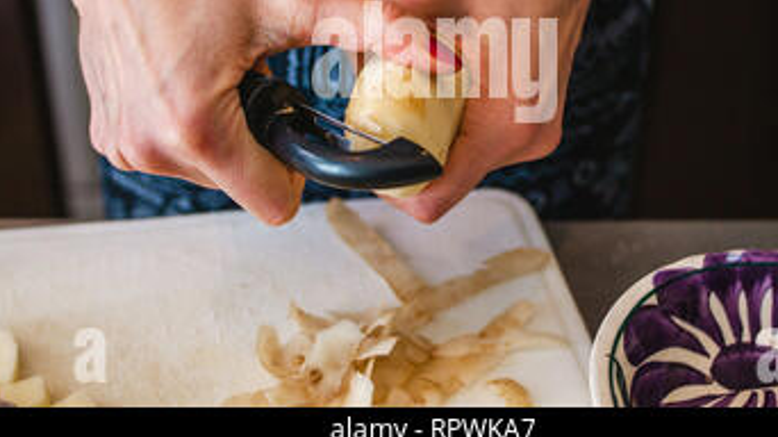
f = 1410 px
the peeled potato at <408, 110> grasp width: 4.6 cm.
the peeled potato at <408, 110> camera range: 59.0 cm.
